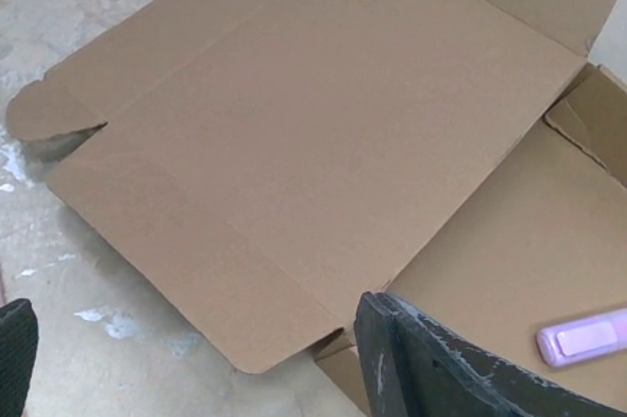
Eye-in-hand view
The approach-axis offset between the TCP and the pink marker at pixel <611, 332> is 110 mm.
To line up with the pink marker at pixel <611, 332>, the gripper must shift right.
